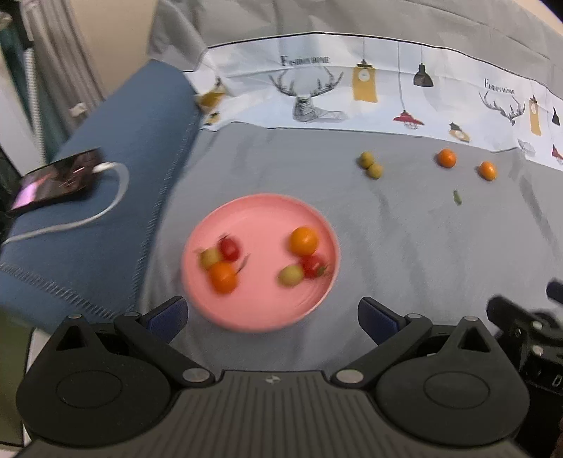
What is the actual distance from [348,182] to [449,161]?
8.75 inches

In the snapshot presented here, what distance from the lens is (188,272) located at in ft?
1.040

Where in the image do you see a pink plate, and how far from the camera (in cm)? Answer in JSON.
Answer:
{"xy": [260, 310], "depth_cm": 30.3}

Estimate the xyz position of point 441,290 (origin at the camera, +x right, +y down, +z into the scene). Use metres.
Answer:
(0.225, 0.074, 0.296)

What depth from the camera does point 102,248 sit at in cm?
24.7

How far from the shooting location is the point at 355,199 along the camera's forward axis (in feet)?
1.310

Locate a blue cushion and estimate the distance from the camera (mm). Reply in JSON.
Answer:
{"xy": [116, 141], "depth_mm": 311}

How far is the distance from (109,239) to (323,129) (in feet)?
1.475

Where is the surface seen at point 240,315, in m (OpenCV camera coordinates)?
(-0.040, 0.094, 0.298)

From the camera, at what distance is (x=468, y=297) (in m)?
0.282

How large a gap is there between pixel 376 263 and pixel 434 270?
0.289ft

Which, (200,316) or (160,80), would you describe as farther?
(160,80)

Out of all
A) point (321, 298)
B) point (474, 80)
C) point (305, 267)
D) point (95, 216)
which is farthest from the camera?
point (474, 80)

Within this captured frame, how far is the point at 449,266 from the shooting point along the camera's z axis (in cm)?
31.3

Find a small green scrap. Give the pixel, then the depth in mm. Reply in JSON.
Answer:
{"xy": [456, 196], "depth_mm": 383}

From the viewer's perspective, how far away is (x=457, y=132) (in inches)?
19.07

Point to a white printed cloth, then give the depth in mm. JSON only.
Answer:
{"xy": [352, 92], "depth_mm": 562}

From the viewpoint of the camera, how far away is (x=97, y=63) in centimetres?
65.4

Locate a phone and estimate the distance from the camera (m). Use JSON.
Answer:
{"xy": [56, 180], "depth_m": 0.234}

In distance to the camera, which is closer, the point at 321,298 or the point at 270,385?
the point at 270,385

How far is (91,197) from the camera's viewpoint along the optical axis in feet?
0.811

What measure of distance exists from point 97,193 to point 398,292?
1.276 ft
